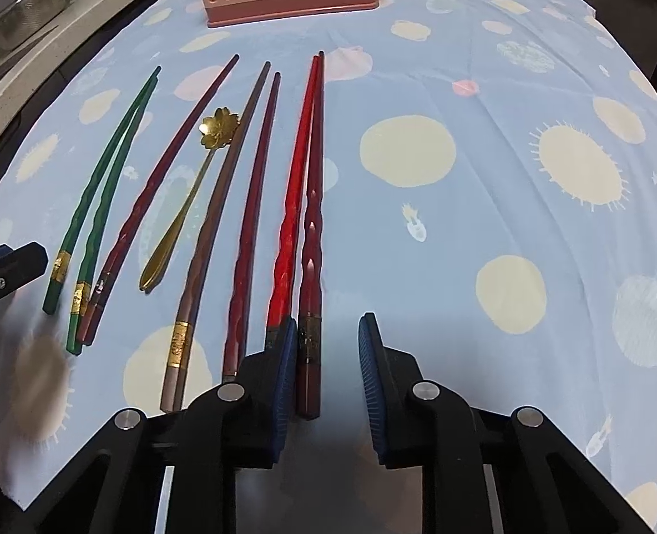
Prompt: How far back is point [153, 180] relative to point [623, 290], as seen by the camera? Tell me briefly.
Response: Depth-wise, point [153, 180] exceeds point [623, 290] by 6.4 cm.

